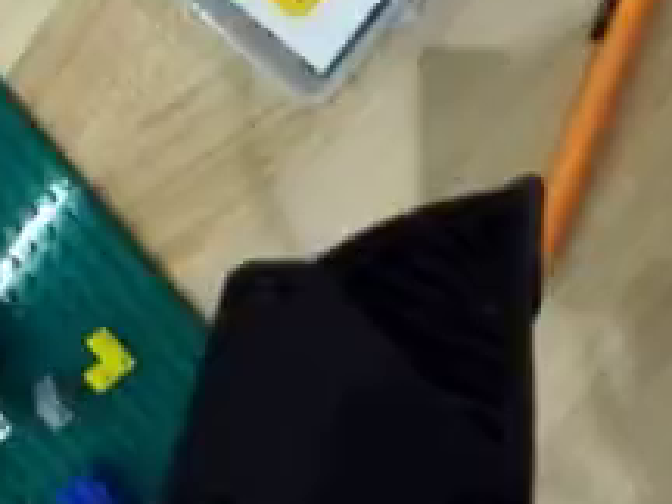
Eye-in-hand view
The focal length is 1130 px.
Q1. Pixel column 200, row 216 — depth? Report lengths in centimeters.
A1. 39.2 centimeters

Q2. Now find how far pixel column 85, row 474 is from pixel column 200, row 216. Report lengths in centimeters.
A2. 9.5 centimeters

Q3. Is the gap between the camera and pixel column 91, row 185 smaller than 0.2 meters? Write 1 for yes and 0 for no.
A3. 0

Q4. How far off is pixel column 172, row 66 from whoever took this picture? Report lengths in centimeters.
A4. 38.7 centimeters

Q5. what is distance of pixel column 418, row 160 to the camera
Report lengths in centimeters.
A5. 37.1 centimeters

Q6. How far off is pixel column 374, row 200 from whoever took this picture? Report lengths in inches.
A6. 14.8 inches

